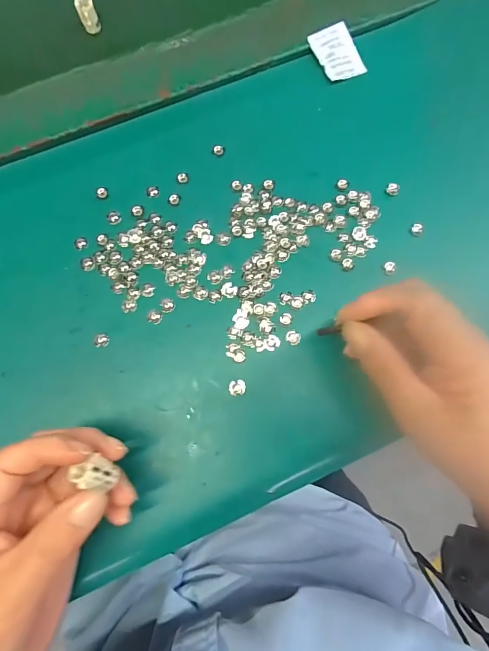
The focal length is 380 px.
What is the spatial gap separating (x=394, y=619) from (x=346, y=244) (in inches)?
9.46

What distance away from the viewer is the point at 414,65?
0.314 metres

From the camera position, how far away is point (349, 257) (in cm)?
27.5

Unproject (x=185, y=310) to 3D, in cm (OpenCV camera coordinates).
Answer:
(-4.2, -1.1, 26.9)

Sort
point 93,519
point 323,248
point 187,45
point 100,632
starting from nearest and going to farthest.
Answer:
point 93,519, point 323,248, point 187,45, point 100,632

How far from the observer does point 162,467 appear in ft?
0.804

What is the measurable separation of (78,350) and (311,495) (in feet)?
1.080

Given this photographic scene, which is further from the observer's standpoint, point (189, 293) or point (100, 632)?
point (100, 632)

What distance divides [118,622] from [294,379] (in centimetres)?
30.3

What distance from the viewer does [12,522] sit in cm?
19.3

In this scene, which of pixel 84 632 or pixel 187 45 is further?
pixel 84 632

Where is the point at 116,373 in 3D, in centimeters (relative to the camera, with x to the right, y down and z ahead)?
(-8.8, 3.3, 25.9)

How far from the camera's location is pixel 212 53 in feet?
0.998

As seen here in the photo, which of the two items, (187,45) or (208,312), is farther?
(187,45)

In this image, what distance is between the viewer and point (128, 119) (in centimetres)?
29.6

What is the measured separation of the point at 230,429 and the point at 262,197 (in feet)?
0.564

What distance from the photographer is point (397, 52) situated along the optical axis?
1.023 feet

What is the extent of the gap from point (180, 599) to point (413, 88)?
1.552ft

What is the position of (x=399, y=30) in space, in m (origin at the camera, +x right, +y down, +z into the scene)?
(0.131, -0.249, 0.314)

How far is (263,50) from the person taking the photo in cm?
30.8

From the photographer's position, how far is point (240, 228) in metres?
0.280

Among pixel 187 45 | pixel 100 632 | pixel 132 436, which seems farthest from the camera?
pixel 100 632

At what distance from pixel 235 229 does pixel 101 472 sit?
0.182 m
